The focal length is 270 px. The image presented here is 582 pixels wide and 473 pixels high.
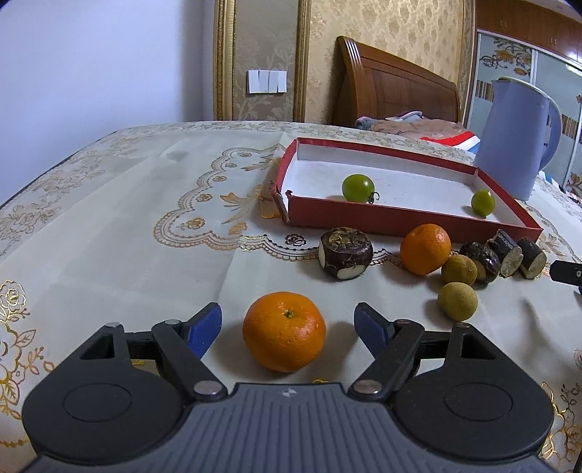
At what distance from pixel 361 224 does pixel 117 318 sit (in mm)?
208

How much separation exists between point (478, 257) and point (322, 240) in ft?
0.447

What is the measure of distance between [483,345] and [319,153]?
0.352 metres

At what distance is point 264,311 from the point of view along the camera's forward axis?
0.421ft

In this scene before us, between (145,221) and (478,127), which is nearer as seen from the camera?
(145,221)

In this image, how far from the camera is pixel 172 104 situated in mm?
781

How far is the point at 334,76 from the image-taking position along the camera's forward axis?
110.0 cm

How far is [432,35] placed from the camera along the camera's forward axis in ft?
4.688

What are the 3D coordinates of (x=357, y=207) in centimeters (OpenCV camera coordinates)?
(5.8, -2.9, 22.3)

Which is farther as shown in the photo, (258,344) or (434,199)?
(434,199)

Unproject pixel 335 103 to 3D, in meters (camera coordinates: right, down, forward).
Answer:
(0.228, -0.669, 1.183)

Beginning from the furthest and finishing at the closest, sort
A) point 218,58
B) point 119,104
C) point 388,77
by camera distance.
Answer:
point 388,77, point 218,58, point 119,104

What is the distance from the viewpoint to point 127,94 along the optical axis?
2.138 ft

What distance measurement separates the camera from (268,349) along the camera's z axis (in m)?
0.120

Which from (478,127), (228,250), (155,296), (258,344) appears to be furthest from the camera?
(478,127)

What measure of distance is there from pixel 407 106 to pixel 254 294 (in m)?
1.685

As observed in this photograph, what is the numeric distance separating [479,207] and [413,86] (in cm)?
156.2

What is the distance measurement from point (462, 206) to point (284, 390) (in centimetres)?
35.4

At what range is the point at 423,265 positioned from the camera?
18.9cm

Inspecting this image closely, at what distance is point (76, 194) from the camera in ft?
0.939

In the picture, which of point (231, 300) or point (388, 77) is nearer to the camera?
point (231, 300)

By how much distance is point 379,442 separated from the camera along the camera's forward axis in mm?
41

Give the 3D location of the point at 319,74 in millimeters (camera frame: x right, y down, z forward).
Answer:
(137, -745, 1042)
